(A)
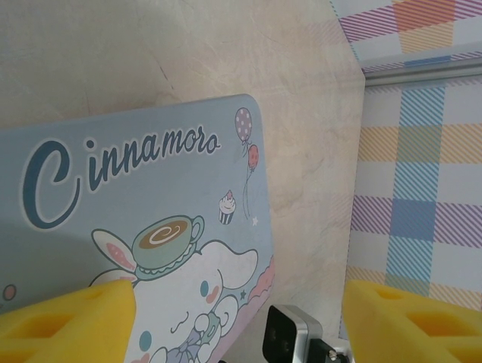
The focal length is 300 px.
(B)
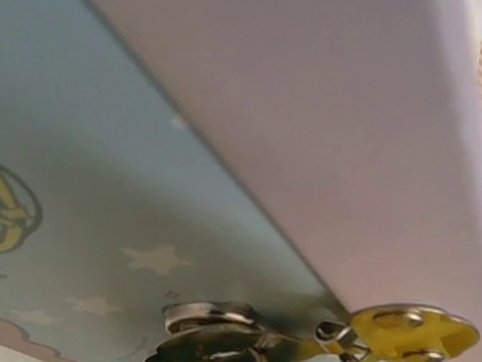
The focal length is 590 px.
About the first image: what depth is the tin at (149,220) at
0.109 metres
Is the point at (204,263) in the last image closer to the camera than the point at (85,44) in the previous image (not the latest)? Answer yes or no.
yes
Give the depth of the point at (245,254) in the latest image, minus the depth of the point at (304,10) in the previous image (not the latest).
-0.326 metres
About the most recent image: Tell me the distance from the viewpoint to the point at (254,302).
0.080 metres
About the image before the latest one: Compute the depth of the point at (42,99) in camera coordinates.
0.143 metres
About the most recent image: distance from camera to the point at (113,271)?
0.079 metres
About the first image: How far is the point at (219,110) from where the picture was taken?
0.138 metres
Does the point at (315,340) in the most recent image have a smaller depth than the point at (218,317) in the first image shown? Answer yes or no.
yes
